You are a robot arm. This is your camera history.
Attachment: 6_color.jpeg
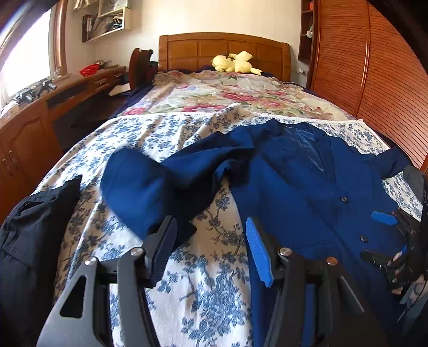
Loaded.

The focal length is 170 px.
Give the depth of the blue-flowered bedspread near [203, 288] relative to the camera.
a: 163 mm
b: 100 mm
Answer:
a
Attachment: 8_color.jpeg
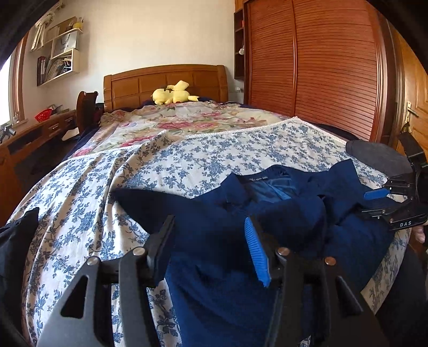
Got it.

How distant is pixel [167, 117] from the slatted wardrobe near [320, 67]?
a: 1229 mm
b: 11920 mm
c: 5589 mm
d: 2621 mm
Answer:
a
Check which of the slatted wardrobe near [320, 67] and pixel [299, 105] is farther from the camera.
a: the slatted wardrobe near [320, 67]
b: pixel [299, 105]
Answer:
b
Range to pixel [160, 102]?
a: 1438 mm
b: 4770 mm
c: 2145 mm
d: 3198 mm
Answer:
a
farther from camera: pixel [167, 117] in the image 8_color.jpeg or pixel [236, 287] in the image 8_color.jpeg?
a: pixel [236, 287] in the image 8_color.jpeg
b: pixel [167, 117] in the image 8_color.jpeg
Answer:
b
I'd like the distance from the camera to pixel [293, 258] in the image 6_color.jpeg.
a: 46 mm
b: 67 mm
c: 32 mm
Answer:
b
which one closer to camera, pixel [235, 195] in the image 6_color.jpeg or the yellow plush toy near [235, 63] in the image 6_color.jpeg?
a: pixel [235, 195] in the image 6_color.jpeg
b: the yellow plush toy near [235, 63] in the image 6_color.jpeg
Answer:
a
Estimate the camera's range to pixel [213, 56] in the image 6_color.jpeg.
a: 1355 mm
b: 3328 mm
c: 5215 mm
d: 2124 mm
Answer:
a
